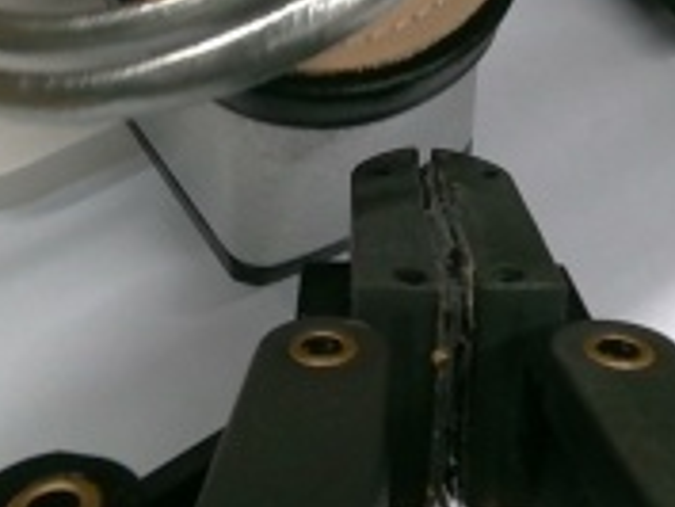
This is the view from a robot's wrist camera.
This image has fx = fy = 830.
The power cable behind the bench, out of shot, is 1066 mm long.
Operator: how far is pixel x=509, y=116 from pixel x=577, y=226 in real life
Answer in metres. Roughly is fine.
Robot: 0.03
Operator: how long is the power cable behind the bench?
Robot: 1066 mm
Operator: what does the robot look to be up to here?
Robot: Its closed gripper is near a grey object with a shiny metal tube above it, but the exact task isn't clear.
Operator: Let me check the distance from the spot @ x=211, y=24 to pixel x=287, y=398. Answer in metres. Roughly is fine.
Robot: 0.04
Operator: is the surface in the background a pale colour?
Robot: yes, whitish grey
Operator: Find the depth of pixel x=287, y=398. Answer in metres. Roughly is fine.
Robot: 0.06
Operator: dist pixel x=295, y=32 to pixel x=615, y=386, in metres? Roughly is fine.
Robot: 0.05
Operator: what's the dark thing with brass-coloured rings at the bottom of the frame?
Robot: a robot gripper
